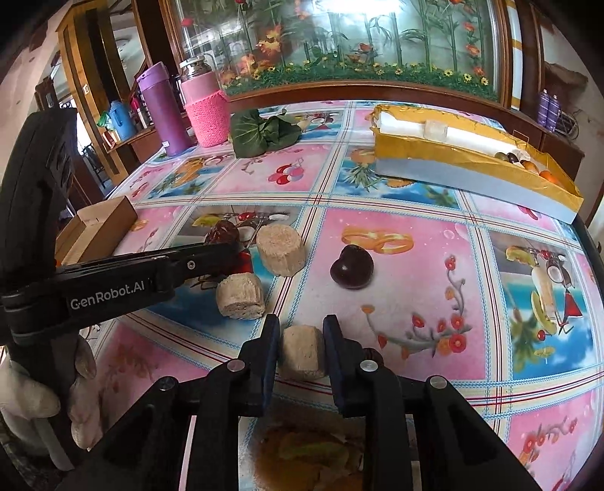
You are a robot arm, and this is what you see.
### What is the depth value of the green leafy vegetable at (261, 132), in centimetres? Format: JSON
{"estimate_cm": 30.3}

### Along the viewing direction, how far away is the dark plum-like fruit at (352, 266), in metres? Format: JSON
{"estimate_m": 0.132}

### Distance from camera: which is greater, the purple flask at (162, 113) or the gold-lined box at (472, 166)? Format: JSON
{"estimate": "purple flask"}

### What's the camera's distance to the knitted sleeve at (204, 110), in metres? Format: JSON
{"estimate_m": 0.323}

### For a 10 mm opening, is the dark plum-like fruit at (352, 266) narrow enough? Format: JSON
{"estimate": false}

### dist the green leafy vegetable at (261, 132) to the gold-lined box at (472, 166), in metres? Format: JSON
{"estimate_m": 0.280}

